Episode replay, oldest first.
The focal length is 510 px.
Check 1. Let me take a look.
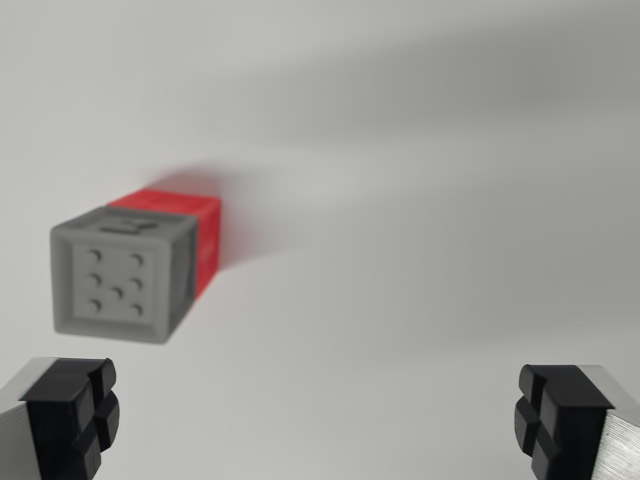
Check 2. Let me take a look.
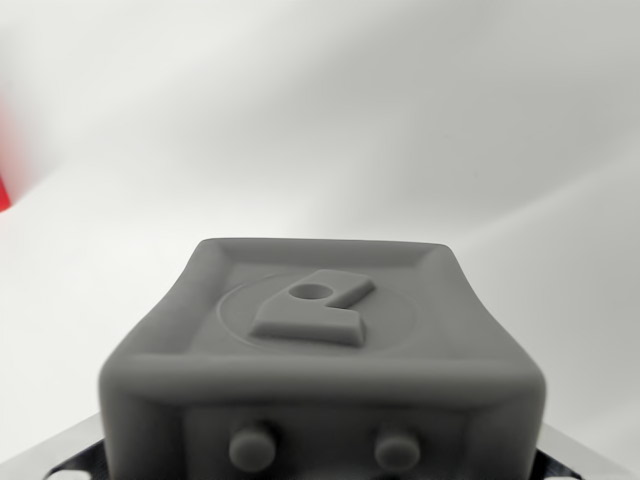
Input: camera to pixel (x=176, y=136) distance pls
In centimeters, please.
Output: roughly 20 centimetres
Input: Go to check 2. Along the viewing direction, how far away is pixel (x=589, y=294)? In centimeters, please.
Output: roughly 22 centimetres
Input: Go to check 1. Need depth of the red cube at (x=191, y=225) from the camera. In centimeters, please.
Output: roughly 28 centimetres
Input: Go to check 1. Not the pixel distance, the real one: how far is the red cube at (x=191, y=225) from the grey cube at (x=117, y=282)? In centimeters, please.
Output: roughly 5 centimetres
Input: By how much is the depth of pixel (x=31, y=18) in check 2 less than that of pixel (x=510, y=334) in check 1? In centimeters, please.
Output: 17 centimetres
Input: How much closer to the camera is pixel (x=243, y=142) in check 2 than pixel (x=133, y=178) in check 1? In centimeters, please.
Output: 13 centimetres
